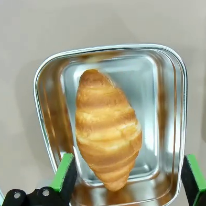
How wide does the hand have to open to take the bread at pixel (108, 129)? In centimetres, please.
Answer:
6.6
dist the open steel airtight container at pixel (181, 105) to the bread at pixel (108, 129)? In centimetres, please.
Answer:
7.1
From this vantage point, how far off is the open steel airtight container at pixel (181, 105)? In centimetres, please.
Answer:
16.6
